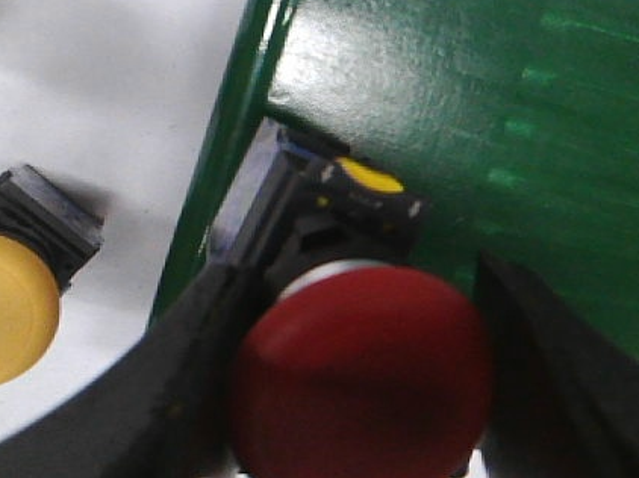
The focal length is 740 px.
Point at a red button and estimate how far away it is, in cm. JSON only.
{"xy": [364, 377], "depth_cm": 10.3}
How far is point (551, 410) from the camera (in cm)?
8.9
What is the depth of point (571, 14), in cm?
20.1
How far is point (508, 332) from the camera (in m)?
0.110
